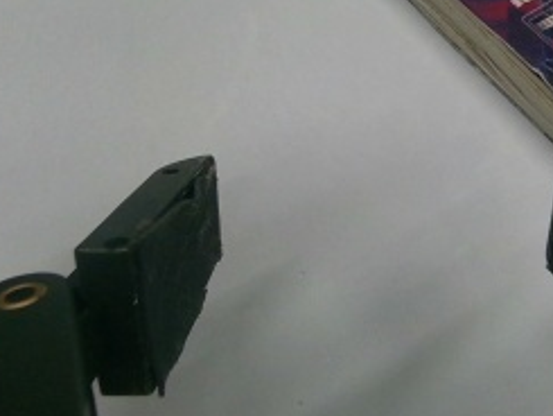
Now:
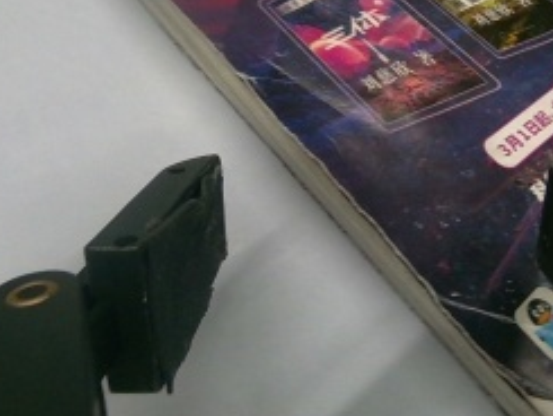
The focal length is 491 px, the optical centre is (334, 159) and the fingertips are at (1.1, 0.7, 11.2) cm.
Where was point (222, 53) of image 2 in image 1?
[515, 51]
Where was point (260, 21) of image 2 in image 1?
[527, 33]
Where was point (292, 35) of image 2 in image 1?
out of view
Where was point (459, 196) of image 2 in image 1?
out of view
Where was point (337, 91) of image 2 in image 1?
out of view
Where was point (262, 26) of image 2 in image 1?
[530, 36]
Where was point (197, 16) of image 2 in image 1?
[487, 23]
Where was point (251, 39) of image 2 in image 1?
[526, 45]
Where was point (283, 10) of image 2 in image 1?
[541, 26]
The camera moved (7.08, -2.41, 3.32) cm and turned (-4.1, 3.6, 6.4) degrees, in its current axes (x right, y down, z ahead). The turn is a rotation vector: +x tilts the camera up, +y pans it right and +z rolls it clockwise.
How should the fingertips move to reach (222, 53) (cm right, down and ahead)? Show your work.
Match in image 1: (515, 51)
Lens distortion: small
Corrected for the turn = (515, 51) rotated by (4.1, -3.6, -6.4) degrees = (469, -2)
Disparity in x = 469 - 222 = 247 px
Pixels from centre = 469 - 334 = 135 px
Depth = (focal length × move right - pixels from centre × move ahead) / disparity = (491 × 7.08 - 135 × 3.32) / 247 = (3476.28 - 448.2) / 247 = 3028.08 / 247 = 12.3 cm
Right of the camera = (x - centre x) × depth / focal length = (222 - 334) × 12.3 / 491 = -2.8 cm
Down from the camera = (y - centre y) × depth / focal length = (53 - 159) × 12.3 / 491 = -2.7 cm
Offset = (right, down, depth) - fingertips = (-2.8, -2.7, 12.3) - (1.1, 0.7, 11.2) = (-3.9, -3.4, 1.1) cm
Between the fingers? no
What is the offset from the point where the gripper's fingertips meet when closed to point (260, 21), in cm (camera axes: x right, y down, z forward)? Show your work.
Match in image 1: (527, 33)
Lens distortion: small
Corrected for the turn = (527, 33) rotated by (4.1, -3.6, -6.4) degrees = (479, -21)
Disparity in x = 479 - 260 = 219 px
Pixels from centre = 479 - 334 = 145 px
Depth = (focal length × move right - pixels from centre × move ahead) / disparity = (491 × 7.08 - 145 × 3.32) / 219 = (3476.28 - 481.4) / 219 = 2994.88 / 219 = 13.7 cm
Right of the camera = (x - centre x) × depth / focal length = (260 - 334) × 13.7 / 491 = -2.1 cm
Down from the camera = (y - centre y) × depth / focal length = (21 - 159) × 13.7 / 491 = -3.9 cm
Offset = (right, down, depth) - fingertips = (-2.1, -3.9, 13.7) - (1.1, 0.7, 11.2) = (-3.2, -4.6, 2.5) cm
Between the fingers? no
